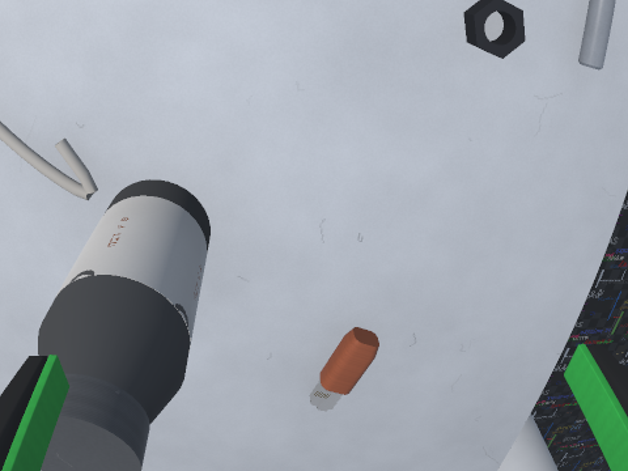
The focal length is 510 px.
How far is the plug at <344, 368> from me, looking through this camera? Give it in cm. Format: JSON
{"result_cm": 22.1}
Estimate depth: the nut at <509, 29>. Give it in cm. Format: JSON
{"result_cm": 16.2}
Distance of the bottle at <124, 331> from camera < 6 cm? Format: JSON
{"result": false}
